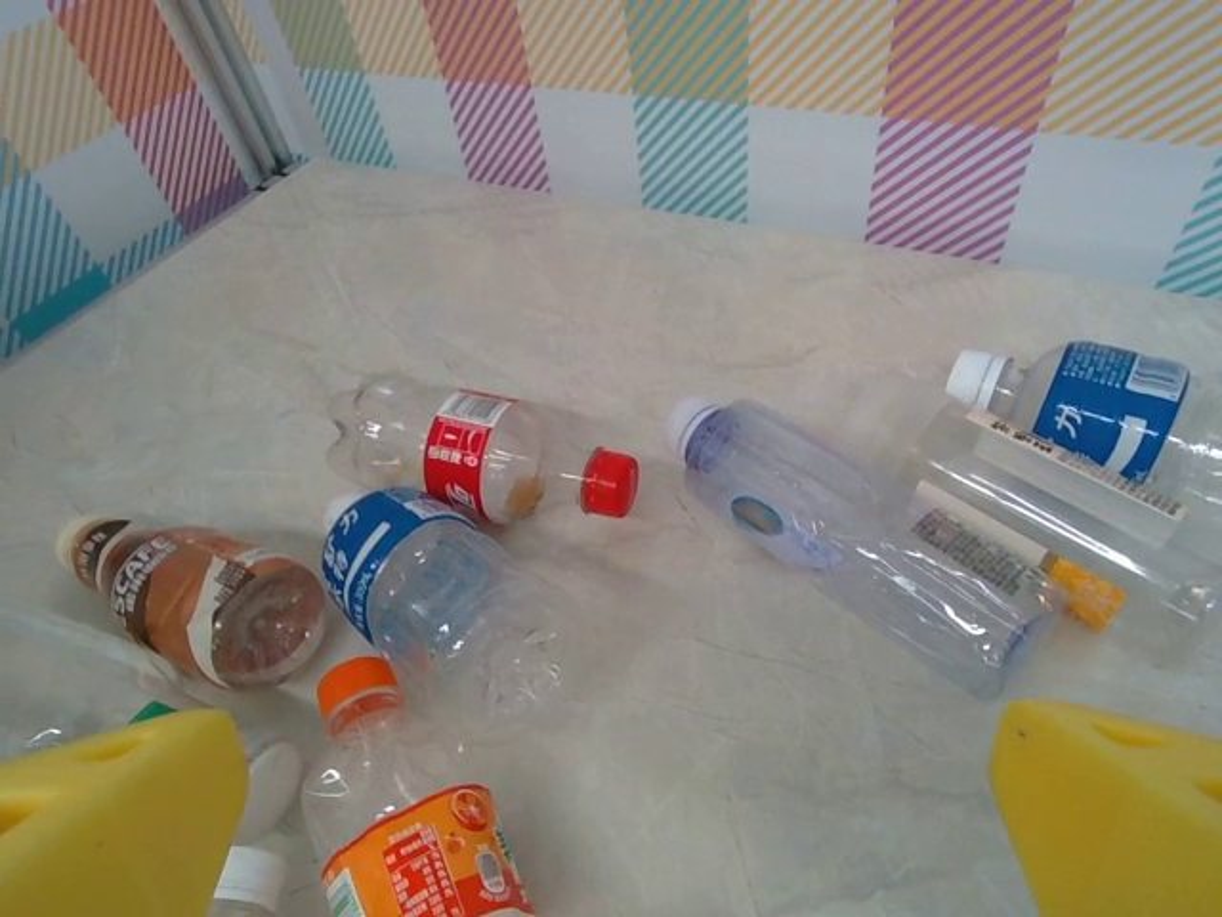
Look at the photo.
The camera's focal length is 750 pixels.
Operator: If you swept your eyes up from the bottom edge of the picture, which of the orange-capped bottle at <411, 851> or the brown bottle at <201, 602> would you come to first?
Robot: the orange-capped bottle
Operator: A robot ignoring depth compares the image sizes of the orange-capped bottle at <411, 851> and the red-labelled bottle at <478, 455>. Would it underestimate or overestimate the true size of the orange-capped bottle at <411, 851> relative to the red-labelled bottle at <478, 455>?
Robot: overestimate
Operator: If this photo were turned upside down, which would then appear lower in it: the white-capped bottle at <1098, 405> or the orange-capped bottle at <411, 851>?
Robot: the white-capped bottle
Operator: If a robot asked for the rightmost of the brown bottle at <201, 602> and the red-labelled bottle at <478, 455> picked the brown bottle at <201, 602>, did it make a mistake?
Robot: yes
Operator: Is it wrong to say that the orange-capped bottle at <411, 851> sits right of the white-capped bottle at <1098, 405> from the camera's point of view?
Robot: yes
